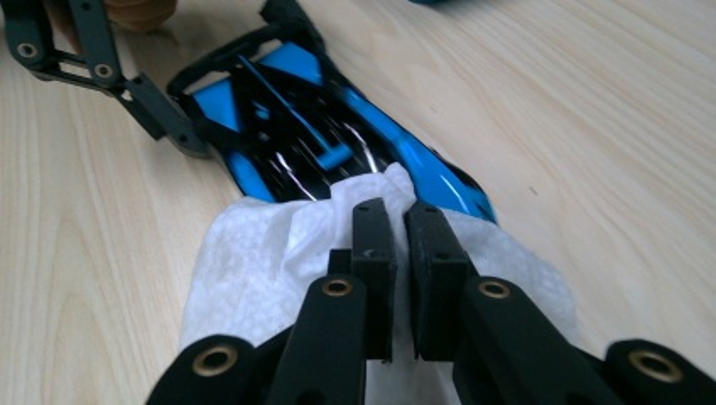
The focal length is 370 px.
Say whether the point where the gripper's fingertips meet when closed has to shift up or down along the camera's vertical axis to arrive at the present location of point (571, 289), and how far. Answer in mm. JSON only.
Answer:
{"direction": "down", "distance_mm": 22}

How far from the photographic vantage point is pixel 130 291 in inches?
5.54

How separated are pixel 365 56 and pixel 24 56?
5.72 inches

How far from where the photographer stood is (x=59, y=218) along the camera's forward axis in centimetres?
16.4

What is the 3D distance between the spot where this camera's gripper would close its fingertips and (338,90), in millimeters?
67

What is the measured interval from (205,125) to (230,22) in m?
0.12

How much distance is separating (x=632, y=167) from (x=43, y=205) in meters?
0.26

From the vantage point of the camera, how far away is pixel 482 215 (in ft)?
0.35

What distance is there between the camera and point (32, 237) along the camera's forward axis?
15.9 cm

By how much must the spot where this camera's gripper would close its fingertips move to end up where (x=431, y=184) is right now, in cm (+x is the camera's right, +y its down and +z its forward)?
(1.5, -1.2, 0.6)

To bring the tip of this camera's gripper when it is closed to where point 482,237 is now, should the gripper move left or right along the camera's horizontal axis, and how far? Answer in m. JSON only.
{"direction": "right", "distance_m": 0.024}

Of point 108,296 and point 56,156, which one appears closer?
point 108,296

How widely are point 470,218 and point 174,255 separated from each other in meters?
0.12

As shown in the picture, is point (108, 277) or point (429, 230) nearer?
point (429, 230)

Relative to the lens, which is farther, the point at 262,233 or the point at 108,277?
the point at 108,277

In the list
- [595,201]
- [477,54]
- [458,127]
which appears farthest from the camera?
[477,54]

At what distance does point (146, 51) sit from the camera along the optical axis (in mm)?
227

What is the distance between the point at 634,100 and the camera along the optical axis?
0.539 feet

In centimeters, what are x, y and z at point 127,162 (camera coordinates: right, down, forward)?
(-11.2, -1.9, 17.7)

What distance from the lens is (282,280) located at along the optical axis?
0.10 metres

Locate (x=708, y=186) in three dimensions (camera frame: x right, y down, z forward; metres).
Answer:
(0.133, -0.006, 0.138)

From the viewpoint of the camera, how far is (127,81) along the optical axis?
5.75 inches

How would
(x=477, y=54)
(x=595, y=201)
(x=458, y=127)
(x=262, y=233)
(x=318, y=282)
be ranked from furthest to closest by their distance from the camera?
(x=477, y=54) > (x=458, y=127) > (x=595, y=201) > (x=262, y=233) > (x=318, y=282)

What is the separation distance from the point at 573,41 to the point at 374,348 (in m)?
0.20

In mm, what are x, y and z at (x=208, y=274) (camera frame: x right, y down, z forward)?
(-41, 20, 102)

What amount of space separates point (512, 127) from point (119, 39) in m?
0.25

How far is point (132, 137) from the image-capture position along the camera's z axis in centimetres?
18.7
